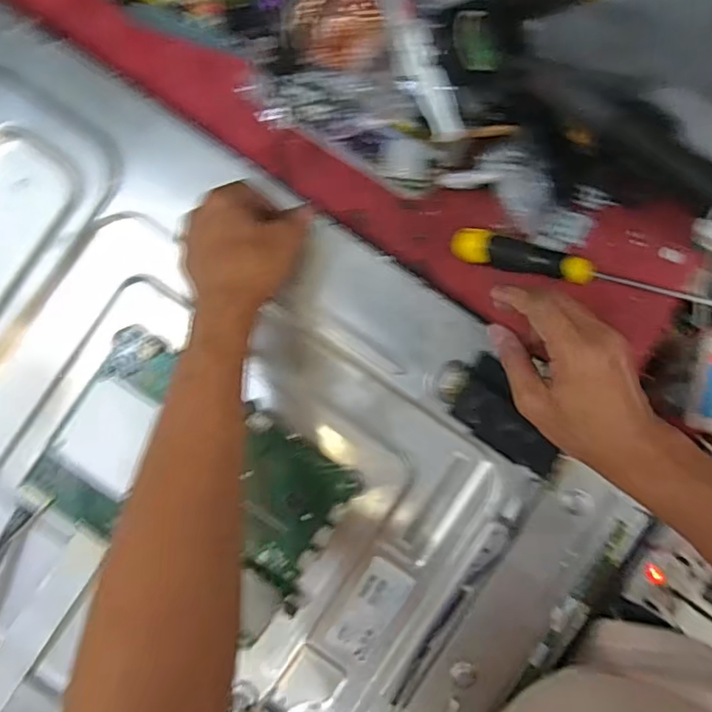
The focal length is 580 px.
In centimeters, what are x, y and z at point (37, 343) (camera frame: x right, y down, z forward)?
(-25.6, -1.3, 47.2)

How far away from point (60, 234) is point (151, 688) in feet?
1.125

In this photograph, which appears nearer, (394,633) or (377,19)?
(377,19)

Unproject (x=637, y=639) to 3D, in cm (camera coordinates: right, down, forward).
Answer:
(23.2, 22.8, 51.6)

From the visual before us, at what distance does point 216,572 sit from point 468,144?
330mm

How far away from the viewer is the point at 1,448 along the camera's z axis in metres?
0.482

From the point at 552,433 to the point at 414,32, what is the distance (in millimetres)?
283

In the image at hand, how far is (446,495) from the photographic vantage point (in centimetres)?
48.0

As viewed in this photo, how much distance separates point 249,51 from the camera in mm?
412

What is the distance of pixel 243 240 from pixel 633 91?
29.0 cm

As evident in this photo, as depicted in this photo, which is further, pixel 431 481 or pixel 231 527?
pixel 431 481

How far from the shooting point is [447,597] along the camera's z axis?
0.480 meters

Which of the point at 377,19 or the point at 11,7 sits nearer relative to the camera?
the point at 377,19

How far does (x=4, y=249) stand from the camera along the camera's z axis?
0.473 metres

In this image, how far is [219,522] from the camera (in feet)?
1.066

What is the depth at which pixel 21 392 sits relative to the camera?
475mm

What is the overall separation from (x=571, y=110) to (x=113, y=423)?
44.8 centimetres

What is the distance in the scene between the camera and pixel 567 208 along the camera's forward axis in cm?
46.1

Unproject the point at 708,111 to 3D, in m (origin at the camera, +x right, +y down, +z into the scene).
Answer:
(0.236, -0.164, 0.364)

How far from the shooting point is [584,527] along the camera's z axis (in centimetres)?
47.5

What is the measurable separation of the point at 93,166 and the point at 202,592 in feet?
1.108
